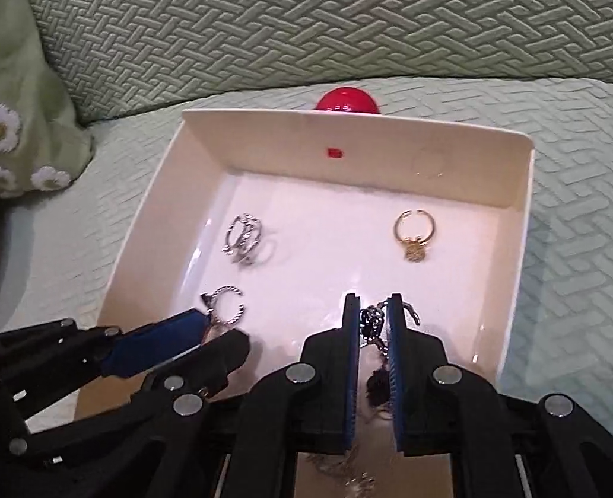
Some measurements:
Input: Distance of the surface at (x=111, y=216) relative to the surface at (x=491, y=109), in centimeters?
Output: 27.6 cm
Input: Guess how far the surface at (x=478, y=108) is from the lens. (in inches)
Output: 7.0 in
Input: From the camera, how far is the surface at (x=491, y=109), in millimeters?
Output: 175 mm
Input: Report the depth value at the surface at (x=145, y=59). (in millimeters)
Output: 252 mm
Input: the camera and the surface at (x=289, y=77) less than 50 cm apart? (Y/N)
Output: Y
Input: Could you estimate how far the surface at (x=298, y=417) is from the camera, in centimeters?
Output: 7.5 cm
